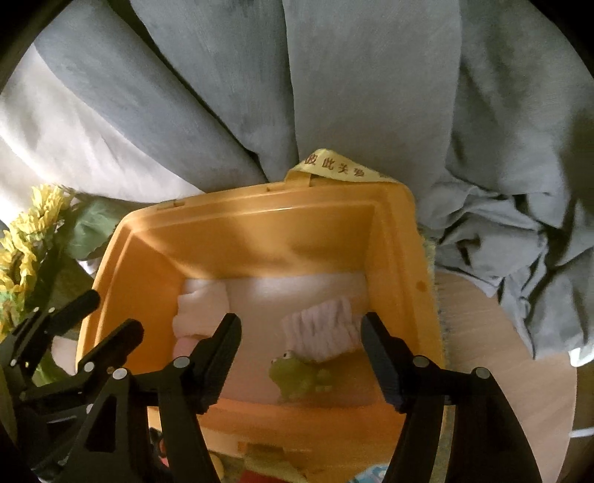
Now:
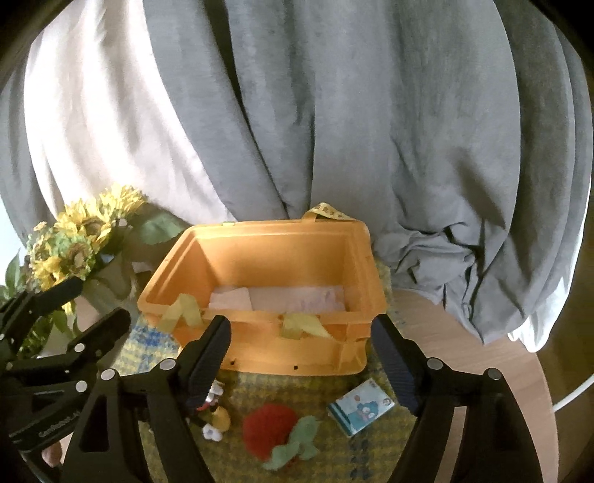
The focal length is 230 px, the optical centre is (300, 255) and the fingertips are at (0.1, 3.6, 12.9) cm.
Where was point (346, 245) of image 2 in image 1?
[373, 219]
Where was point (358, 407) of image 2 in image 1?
[374, 472]
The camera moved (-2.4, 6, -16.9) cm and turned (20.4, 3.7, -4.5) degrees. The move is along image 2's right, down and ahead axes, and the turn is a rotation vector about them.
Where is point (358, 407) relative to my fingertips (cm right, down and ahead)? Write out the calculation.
In image 1: (374, 472)
Lens distortion: too large to triangulate
Depth ≈ 22.7 cm
Right of the camera ≈ 7.0 cm
Down from the camera ≈ 18.4 cm
Offset = (right, down, depth) − fingertips = (7.0, 18.4, 22.7) − (0.1, 3.6, 12.9) = (6.9, 14.8, 9.8) cm
Between the fingers? no
